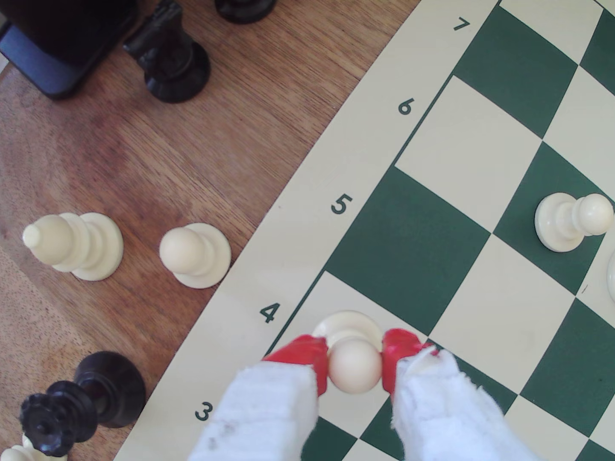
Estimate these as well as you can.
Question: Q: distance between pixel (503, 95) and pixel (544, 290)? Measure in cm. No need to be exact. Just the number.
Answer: 7

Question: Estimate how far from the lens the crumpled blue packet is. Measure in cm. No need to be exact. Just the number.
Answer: no crumpled blue packet in view

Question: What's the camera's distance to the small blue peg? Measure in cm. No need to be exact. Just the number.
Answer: not in view

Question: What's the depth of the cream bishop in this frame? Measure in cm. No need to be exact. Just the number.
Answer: 13

